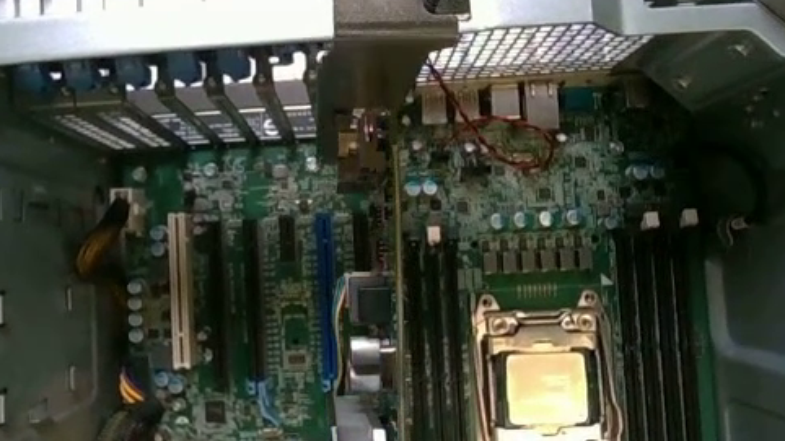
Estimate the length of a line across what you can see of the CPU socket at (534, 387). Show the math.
Actual span: about 7.2 cm
Opposite edges: (477, 389), (612, 385)
Span in pixels = sqrt((612 - 477)^2 + (389 - 385)^2) = 135 px
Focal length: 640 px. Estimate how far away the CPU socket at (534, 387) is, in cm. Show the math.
Depth = focal length * actual span / span in pixels = 640 * 7.2 / 135 = 34.1 cm
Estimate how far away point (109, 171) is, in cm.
36.9
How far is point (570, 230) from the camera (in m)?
0.354
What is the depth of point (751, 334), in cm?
31.5
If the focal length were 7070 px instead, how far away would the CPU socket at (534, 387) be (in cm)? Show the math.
Depth = focal length * actual span / span in pixels = 7070 * 7.2 / 135 = 377.1 cm
